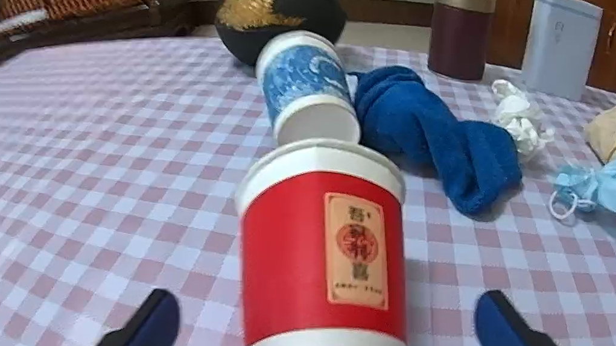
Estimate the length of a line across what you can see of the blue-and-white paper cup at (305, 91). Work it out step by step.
Real size ~ 5.4 cm
Edges: (266, 103), (346, 80)
Size in the image = sqrt((346 - 266)**2 + (103 - 80)**2) = 83 px
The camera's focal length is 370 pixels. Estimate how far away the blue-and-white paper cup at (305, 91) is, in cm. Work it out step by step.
Depth = focal length * real size / size in the image = 370 * 5.4 / 83 = 24.1 cm
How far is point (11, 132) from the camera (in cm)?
27.8
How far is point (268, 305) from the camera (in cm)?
10.6
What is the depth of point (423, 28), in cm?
241.9
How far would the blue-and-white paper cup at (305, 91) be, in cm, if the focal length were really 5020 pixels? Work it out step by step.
Depth = focal length * real size / size in the image = 5020 * 5.4 / 83 = 326.6 cm
